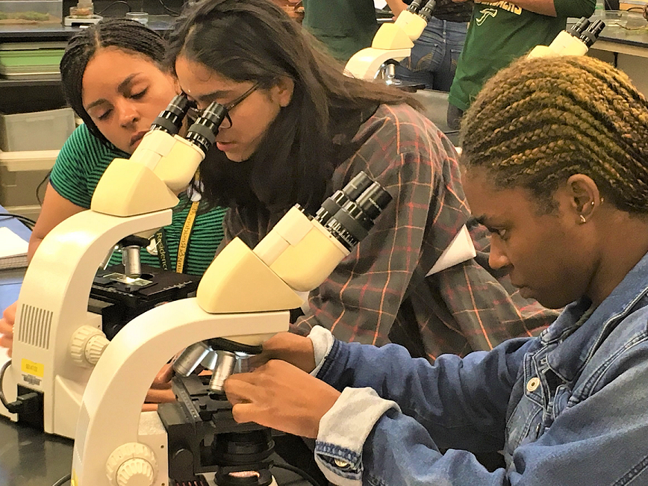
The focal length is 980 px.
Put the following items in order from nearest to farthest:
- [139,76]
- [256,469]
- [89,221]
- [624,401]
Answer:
[624,401] → [256,469] → [89,221] → [139,76]

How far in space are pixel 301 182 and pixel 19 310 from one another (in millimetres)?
472

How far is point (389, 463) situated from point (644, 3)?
207 inches

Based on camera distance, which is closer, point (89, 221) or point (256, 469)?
point (256, 469)

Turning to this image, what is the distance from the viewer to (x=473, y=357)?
4.08ft

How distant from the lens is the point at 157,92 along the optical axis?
192 cm

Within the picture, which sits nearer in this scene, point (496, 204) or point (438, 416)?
point (496, 204)

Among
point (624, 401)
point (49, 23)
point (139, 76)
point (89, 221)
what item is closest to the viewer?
point (624, 401)

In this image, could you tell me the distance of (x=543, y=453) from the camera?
0.88m

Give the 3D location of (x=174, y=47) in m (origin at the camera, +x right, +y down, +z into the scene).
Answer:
(-0.24, -0.32, 1.60)

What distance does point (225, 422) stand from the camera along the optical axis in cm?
104

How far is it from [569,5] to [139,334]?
2328 millimetres

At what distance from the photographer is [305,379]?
105 cm

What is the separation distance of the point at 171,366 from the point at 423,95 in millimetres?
2508

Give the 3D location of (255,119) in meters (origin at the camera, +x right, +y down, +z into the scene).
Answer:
(-0.11, -0.19, 1.54)

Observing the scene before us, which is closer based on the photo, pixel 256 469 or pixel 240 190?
pixel 256 469

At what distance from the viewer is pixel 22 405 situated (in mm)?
1312

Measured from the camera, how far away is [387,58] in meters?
2.56

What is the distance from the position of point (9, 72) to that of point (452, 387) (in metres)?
3.66

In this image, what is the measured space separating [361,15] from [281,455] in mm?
2665

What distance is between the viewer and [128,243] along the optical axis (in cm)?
142

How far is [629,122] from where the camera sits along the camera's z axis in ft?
3.06

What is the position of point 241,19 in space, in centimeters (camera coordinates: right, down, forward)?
(-13, -35, 152)
